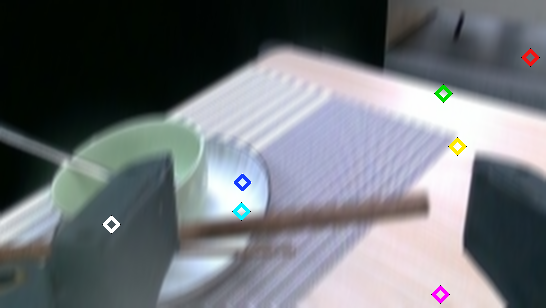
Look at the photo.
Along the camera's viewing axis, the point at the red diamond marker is 166.2 cm out.
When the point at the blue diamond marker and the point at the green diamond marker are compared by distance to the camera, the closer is the point at the blue diamond marker.
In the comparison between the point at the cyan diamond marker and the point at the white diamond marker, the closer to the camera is the point at the white diamond marker.
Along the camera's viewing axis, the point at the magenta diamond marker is 27.9 cm out.
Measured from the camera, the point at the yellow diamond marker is 38.5 cm away.
